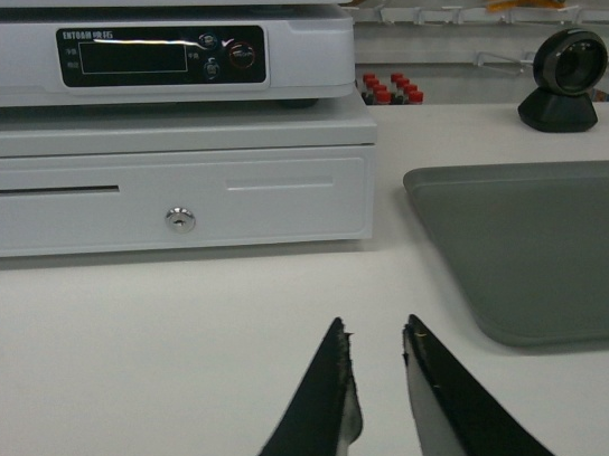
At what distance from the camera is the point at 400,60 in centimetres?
117.6

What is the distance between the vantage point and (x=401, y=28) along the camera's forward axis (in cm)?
113.6

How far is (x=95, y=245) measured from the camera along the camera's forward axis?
0.364 metres

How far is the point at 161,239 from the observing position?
1.194 ft

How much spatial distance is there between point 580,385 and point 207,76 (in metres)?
0.301

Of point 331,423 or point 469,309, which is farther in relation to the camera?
point 469,309

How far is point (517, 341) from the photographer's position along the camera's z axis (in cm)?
27.3

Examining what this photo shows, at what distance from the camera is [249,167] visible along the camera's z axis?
33.8 centimetres

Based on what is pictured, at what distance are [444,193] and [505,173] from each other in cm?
8.3

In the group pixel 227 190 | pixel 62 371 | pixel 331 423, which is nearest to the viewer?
pixel 331 423

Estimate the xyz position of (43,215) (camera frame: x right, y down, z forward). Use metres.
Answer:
(-0.195, -0.010, 0.350)

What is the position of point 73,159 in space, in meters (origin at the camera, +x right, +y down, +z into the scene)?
(-0.163, -0.049, 0.329)

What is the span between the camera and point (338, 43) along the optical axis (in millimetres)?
313

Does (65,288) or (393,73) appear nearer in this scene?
(65,288)

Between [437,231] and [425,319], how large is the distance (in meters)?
0.118

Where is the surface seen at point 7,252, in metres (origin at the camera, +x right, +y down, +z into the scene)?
(-0.230, 0.019, 0.364)

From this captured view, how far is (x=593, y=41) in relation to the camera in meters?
0.586

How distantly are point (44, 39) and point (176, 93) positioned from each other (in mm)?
85

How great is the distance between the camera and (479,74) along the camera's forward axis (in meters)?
1.187

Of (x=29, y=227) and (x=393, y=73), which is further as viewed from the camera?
(x=393, y=73)

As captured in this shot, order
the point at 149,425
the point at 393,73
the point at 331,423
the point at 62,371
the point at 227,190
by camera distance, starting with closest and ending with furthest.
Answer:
the point at 331,423, the point at 149,425, the point at 62,371, the point at 227,190, the point at 393,73

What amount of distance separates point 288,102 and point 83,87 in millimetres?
147
